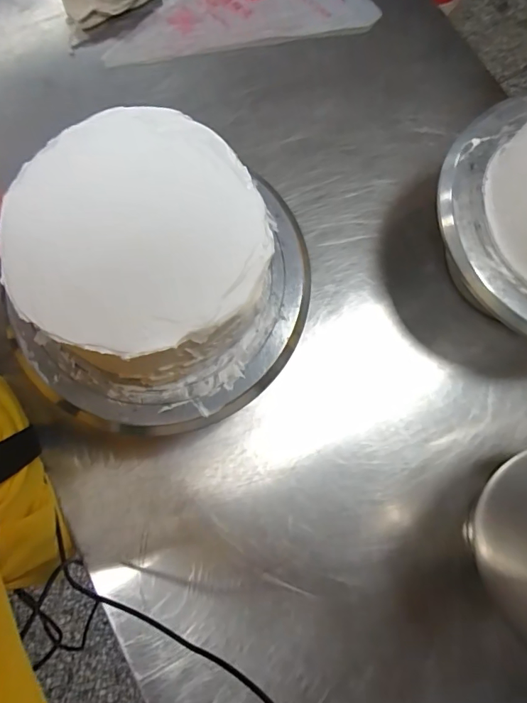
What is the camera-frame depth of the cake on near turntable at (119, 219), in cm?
38.7
